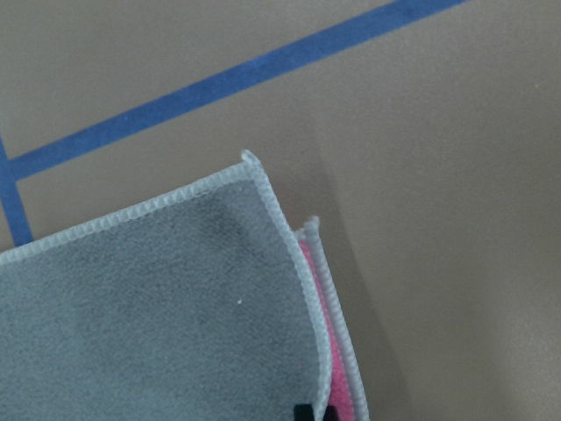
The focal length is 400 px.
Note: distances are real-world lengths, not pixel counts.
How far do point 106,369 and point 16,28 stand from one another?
6.04 inches

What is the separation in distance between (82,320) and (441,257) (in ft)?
0.485

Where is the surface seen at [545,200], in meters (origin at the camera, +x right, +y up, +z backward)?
(0.096, 0.003, -0.146)

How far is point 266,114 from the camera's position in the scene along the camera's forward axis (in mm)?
161

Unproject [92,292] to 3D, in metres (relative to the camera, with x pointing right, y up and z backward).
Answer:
(-0.079, -0.035, -0.169)

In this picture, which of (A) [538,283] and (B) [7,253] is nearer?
(A) [538,283]

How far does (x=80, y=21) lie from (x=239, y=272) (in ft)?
0.416

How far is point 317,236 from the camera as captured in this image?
157 millimetres

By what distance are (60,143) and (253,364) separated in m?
0.125

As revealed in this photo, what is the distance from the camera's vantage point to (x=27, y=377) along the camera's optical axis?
0.173 m

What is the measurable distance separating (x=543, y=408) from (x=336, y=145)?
0.411 ft

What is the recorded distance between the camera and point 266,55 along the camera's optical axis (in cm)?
16.0

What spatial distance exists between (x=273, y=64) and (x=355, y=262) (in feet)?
0.277

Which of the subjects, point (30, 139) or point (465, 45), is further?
point (30, 139)

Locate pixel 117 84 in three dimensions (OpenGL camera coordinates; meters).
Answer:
(-0.069, 0.053, -0.171)

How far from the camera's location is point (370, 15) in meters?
0.153

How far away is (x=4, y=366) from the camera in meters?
0.175

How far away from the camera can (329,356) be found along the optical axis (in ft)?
0.497

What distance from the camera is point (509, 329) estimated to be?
15.0cm

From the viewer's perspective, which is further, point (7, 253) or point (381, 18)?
point (7, 253)

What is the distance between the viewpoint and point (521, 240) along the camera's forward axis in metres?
0.148
